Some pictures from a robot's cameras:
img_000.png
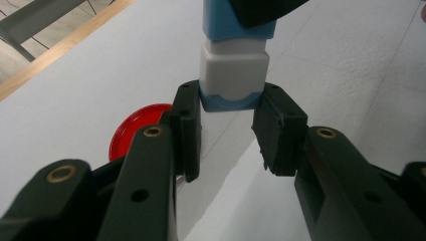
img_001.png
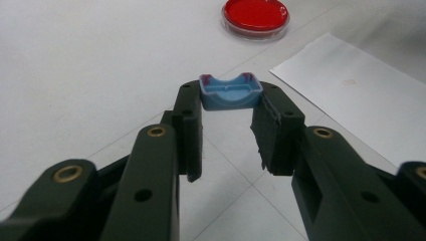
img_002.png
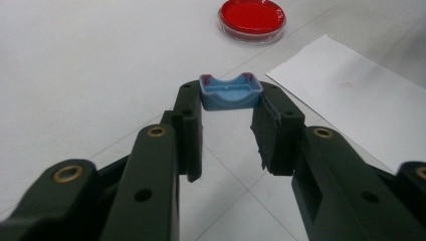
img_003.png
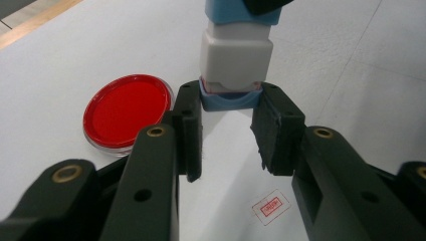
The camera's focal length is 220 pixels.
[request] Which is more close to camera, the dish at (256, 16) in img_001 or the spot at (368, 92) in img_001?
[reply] the spot at (368, 92) in img_001
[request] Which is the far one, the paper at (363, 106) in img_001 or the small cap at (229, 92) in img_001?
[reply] the paper
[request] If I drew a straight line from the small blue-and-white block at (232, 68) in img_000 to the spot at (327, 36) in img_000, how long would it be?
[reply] 7.4 in
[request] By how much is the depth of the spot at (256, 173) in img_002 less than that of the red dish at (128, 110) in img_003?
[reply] 1.1 in
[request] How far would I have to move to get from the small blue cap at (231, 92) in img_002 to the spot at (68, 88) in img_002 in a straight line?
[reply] 7.1 in
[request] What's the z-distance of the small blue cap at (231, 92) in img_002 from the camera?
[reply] 3.4 in
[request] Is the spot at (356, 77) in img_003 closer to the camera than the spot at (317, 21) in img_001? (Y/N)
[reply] Y
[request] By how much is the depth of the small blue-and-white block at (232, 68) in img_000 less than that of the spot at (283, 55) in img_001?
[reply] 5.3 in
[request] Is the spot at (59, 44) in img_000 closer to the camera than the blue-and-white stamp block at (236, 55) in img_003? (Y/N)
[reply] N
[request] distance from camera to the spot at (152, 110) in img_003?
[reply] 7.2 in
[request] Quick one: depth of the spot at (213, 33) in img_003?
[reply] 3.4 in
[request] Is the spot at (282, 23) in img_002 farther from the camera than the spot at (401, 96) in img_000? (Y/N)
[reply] Y
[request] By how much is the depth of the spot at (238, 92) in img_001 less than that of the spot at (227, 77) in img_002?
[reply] 5.0 in
